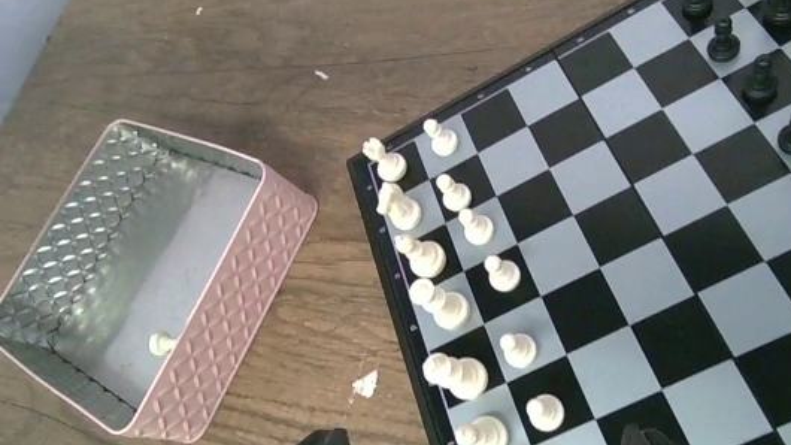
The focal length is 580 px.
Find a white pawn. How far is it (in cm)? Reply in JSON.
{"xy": [393, 166], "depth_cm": 33.9}
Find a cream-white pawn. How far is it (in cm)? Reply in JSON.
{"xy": [502, 271], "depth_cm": 28.1}
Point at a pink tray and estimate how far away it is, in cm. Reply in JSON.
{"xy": [167, 247], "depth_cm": 41.6}
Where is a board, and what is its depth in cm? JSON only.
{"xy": [697, 299], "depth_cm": 25.8}
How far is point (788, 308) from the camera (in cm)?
24.3
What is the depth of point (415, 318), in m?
0.306
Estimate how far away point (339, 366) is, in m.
0.332
